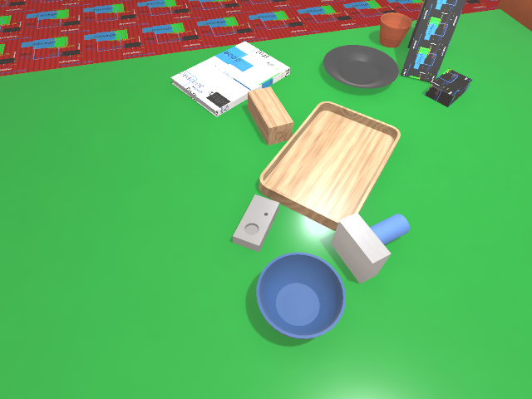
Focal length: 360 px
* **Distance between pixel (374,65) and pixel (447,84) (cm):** 14 cm
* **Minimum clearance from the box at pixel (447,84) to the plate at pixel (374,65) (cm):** 6 cm
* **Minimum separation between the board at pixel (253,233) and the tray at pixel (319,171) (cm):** 1 cm
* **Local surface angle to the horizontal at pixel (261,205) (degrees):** 0 degrees
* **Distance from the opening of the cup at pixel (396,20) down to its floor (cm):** 5 cm
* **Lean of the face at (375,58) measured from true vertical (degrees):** 63 degrees
